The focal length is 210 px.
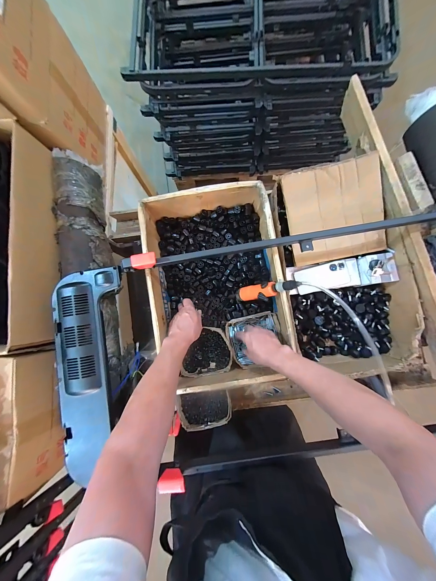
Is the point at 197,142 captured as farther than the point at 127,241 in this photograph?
Yes

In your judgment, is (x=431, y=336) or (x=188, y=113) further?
(x=188, y=113)

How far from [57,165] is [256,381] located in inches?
30.43

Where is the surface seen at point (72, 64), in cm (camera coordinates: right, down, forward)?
(-43.7, -68.0, 62.2)

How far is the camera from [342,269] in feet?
1.964

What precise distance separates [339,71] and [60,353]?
131.7cm

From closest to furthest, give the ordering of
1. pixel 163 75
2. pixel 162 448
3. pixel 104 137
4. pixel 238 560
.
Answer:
pixel 238 560, pixel 162 448, pixel 104 137, pixel 163 75

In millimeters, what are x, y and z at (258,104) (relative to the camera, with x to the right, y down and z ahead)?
(176, -803, 893)

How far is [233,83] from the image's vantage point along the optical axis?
2.894 ft

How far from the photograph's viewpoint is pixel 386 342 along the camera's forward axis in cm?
61.6

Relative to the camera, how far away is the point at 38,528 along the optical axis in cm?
48.3

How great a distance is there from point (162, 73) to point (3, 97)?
0.694 metres

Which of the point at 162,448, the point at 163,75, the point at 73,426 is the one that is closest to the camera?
the point at 162,448

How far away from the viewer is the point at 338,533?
0.830ft

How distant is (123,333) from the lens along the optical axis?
2.475 ft

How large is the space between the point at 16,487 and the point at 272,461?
0.581 m

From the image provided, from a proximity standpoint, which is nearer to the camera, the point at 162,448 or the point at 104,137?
the point at 162,448

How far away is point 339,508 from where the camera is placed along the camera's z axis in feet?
1.224

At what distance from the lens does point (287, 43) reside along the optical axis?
3.508 feet

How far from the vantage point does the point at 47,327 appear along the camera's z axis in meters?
0.530

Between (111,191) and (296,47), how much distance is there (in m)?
1.228

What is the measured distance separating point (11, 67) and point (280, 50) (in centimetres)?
129.6

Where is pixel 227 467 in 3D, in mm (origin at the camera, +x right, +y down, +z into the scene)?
(21, 383, 447)
